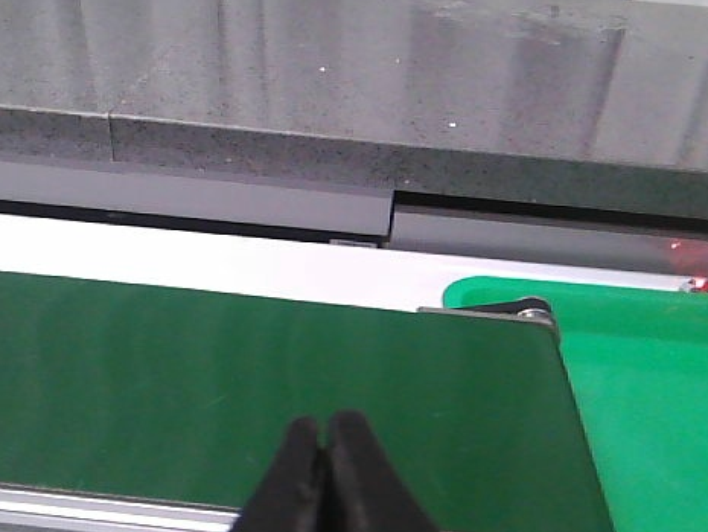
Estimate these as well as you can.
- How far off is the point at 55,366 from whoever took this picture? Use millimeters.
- 358 millimeters
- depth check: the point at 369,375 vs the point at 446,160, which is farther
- The point at 446,160
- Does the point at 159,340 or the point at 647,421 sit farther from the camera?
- The point at 647,421
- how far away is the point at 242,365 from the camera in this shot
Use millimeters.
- 371 millimeters
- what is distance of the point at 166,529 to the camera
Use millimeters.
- 298 millimeters
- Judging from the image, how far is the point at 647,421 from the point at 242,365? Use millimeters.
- 258 millimeters
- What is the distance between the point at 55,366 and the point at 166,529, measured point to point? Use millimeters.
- 108 millimeters
